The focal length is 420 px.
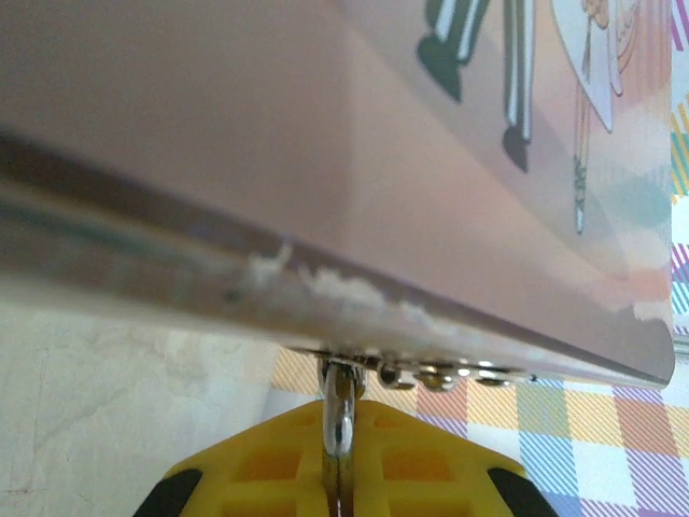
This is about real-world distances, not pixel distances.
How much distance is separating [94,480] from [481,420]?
65.0cm

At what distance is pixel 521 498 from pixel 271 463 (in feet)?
0.128

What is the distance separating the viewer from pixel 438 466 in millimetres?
67

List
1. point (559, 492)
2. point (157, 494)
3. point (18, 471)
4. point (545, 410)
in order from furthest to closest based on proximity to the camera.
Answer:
point (545, 410)
point (559, 492)
point (18, 471)
point (157, 494)

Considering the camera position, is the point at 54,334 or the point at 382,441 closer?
the point at 382,441

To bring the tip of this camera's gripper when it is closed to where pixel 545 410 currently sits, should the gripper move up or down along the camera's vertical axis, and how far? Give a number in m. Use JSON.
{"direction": "down", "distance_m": 0.229}

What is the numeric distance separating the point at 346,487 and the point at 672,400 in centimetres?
93.7

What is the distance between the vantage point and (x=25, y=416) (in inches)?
6.37

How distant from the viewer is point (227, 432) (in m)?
0.472

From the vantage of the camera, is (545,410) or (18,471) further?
(545,410)

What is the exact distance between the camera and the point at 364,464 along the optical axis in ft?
0.210

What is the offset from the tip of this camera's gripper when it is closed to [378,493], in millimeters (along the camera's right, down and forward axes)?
(5, -4, -37)

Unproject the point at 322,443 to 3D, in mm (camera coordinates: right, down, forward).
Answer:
(-3, 30, 69)

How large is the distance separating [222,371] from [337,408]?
37.3 centimetres

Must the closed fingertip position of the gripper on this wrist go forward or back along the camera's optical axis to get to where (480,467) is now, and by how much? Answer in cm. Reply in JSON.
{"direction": "back", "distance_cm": 3.1}

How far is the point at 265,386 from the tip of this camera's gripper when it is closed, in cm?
59.6

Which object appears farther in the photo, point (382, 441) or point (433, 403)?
point (433, 403)

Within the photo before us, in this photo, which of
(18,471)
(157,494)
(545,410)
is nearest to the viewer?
(157,494)

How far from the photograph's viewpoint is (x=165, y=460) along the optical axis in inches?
11.96

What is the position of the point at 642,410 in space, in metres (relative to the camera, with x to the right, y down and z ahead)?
(0.536, 0.266, 0.737)

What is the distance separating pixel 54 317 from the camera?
0.170 m

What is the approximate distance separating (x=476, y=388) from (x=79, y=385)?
0.695m

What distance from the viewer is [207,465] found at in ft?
0.206

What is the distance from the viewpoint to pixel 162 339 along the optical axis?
0.271m

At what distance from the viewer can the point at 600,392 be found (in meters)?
0.755

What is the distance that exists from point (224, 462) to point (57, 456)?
171 millimetres

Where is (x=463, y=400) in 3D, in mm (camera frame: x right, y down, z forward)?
(221, 247, 743)
